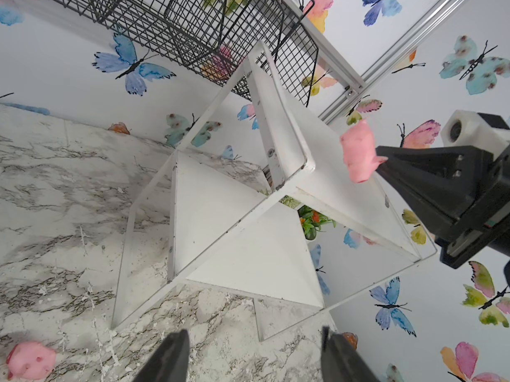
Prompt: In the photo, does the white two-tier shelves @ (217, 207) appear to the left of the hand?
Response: Yes.

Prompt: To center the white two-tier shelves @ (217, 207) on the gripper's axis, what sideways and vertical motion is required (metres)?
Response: Left by 0.054 metres, down by 0.132 metres.

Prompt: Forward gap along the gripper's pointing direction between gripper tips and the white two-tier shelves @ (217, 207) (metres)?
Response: 0.302 metres.

